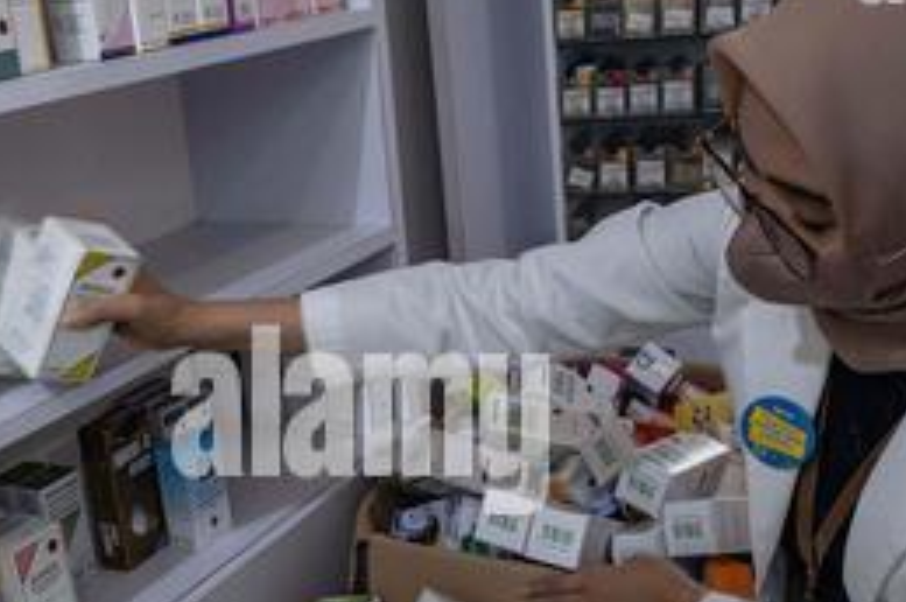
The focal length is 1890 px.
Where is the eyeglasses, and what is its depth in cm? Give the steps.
Location: (753, 204)
Edge pixels: (708, 134), (809, 278)
Span in pixels = √((809 - 708)² + (278 - 134)²) = 176 px
True span ≈ 11.1 cm
Depth = focal length × true span / span in pixels = 1890 × 11.1 / 176 = 119.2 cm
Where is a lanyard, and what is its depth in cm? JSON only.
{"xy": [834, 516], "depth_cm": 134.2}
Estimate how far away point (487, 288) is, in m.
1.499
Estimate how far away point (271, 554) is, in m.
1.635
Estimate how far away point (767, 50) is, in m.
1.145
